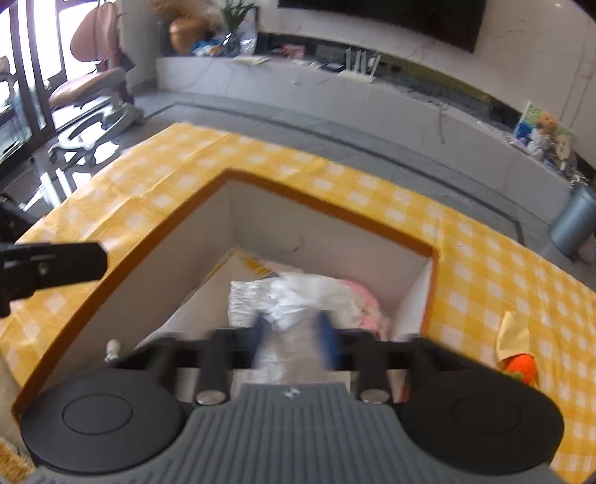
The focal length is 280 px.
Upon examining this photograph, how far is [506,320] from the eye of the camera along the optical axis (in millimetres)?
273

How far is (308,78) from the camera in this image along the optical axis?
131.9 centimetres

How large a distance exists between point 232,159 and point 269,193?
241 mm

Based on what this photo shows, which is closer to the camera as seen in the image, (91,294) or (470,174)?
(91,294)

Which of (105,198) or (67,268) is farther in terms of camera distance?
(105,198)

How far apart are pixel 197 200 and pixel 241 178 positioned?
48mm

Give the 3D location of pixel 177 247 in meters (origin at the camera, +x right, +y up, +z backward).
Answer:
(-0.097, 0.004, -0.218)

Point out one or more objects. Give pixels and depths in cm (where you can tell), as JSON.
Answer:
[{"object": "orange knitted carrot toy", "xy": [518, 361], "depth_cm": 21.8}, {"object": "crumpled white plastic bag", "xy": [302, 298]}]

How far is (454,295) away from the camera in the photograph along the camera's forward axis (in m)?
0.302

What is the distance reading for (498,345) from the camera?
0.837 feet

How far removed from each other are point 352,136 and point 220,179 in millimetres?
1300

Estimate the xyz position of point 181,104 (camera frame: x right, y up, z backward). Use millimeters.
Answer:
(-742, 970, -1543)

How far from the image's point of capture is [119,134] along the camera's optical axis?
126.4 centimetres

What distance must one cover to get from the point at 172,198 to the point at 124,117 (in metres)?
1.302

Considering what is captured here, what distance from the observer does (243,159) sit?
17.58 inches

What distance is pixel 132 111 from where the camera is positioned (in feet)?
4.078

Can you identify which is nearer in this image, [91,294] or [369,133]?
[91,294]

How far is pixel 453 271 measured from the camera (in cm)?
32.7
